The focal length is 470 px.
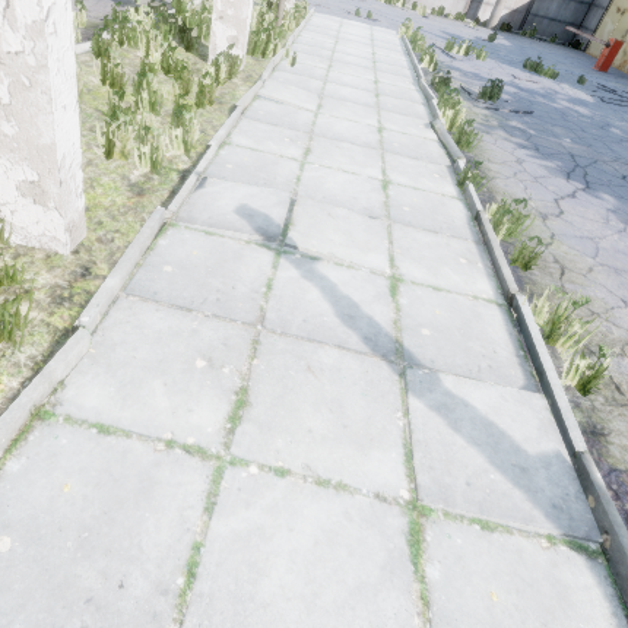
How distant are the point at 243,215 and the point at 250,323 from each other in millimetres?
1373

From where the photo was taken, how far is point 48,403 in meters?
2.42

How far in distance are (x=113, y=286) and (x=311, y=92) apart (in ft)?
20.0

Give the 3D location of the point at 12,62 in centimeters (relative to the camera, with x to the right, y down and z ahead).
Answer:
(-173, -145, 241)

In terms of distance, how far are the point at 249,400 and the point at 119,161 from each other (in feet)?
10.3

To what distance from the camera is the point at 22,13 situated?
2243 millimetres

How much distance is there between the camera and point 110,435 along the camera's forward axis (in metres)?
2.38

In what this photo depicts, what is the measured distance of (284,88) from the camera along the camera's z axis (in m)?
7.42

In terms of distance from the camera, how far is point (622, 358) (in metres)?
3.98

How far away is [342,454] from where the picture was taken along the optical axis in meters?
2.66

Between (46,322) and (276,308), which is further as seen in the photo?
(276,308)

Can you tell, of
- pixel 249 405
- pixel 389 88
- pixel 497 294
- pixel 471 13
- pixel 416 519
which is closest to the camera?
pixel 416 519

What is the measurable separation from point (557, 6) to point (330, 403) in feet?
90.5

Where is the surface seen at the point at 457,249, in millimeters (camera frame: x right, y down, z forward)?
(1401, -672, 4717)

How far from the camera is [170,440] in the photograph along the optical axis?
8.05 feet

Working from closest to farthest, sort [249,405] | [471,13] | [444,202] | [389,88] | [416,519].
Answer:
[416,519]
[249,405]
[444,202]
[389,88]
[471,13]

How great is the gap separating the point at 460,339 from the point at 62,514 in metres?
2.81

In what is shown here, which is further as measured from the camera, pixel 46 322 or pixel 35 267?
pixel 35 267

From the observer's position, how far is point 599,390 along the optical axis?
361cm

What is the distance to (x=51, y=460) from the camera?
7.27ft

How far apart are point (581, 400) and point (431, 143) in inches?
188

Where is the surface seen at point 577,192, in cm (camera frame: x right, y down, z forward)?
(368, -176, 677)

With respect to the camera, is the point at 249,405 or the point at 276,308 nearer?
the point at 249,405
